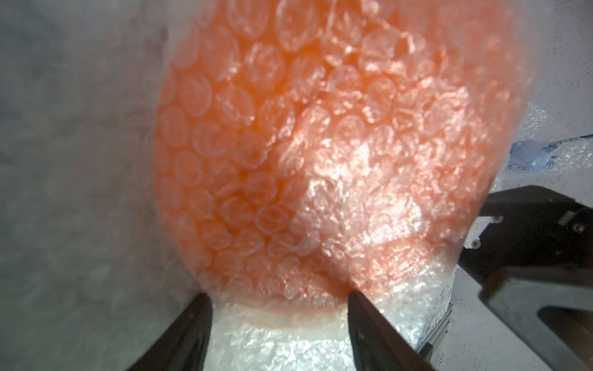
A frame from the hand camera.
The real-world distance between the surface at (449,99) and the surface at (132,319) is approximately 0.124m.
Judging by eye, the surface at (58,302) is 0.060m from the camera.
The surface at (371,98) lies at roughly 0.057m from the camera.
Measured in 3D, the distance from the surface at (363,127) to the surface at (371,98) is 0.007m.
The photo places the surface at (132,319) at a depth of 0.073m.
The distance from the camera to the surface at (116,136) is 0.061m.
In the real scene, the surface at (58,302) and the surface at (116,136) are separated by 0.048m, point to point.
